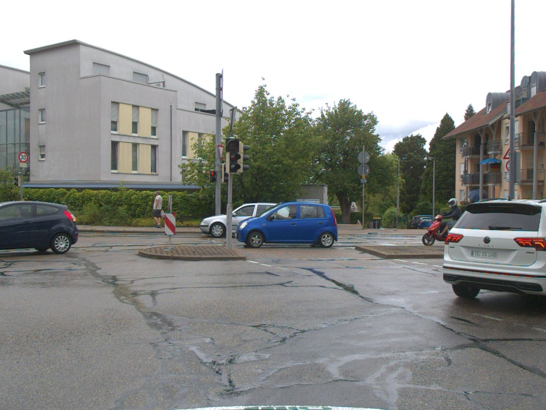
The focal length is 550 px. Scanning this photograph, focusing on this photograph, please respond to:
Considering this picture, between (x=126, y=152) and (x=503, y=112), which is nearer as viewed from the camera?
(x=126, y=152)

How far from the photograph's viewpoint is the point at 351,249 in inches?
699

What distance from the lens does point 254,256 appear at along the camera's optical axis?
50.9ft

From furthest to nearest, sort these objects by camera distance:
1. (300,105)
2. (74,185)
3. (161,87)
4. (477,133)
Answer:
(477,133)
(161,87)
(74,185)
(300,105)

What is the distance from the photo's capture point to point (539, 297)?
853 centimetres

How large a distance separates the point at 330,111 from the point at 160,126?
1699 cm

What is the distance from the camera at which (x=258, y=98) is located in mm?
28512

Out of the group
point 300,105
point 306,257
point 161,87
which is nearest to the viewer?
point 306,257

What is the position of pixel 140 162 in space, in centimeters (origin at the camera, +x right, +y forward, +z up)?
(-1038, 4296, 317)

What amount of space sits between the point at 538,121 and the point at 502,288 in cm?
3985

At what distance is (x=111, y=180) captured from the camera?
4048 centimetres

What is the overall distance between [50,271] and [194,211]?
17095mm

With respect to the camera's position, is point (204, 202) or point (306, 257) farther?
point (204, 202)

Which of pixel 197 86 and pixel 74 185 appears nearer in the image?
pixel 74 185

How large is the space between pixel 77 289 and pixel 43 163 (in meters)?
37.1

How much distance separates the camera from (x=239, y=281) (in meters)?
10.9

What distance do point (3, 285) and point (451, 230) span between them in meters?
8.06

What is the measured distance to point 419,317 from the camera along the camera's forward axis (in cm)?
787

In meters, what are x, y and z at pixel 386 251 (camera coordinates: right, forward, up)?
(3.29, 16.14, -1.29)

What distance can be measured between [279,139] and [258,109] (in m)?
2.84

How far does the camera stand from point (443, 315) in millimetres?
8205

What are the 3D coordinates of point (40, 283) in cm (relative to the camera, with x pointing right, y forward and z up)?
(-445, 1044, -143)

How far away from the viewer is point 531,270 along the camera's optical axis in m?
7.86
